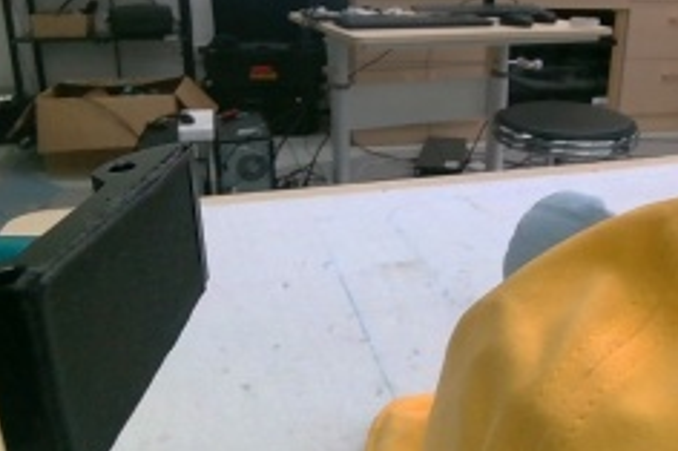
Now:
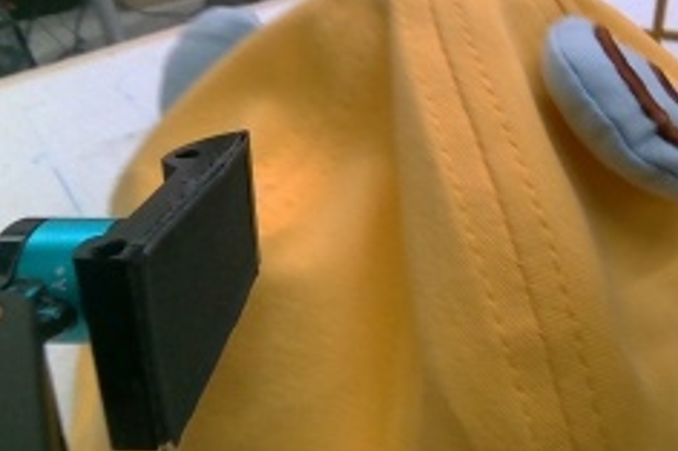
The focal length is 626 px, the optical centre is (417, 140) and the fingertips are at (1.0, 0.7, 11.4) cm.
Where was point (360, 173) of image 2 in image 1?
out of view
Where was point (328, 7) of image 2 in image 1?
out of view
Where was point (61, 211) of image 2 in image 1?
[346, 312]
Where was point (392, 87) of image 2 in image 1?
out of view
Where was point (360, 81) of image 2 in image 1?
out of view
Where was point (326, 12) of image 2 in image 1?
[675, 217]
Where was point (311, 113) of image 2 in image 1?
[649, 292]
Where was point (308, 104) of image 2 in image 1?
[648, 285]
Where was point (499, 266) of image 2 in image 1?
out of view
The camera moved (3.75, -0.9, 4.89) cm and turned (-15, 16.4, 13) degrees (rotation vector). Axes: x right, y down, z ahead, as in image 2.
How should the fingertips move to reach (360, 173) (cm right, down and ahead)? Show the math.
In image 1: out of view, so can't triangulate
Estimated depth ≈ 12.3 cm
Right of the camera = (x - centre x) × depth / focal length = (360 - 417) × 12.3 / 626 = -1.1 cm
Down from the camera = (y - centre y) × depth / focal length = (173 - 140) × 12.3 / 626 = 0.6 cm
From the fingertips = (right, down, depth) - fingertips = (-1.1, 0.6, 12.3) - (1.0, 0.7, 11.4) = (-2.1, -0.1, 0.9) cm
Would the fingertips close on that exact spot? maybe
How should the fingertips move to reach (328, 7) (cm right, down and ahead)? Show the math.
In image 1: out of view, so can't triangulate
Estimated depth ≈ 13.3 cm
Right of the camera = (x - centre x) × depth / focal length = (328 - 417) × 13.3 / 626 = -1.9 cm
Down from the camera = (y - centre y) × depth / focal length = (7 - 140) × 13.3 / 626 = -2.8 cm
From the fingertips = (right, down, depth) - fingertips = (-1.9, -2.8, 13.3) - (1.0, 0.7, 11.4) = (-2.9, -3.5, 1.9) cm
Would the fingertips close on that exact spot? no
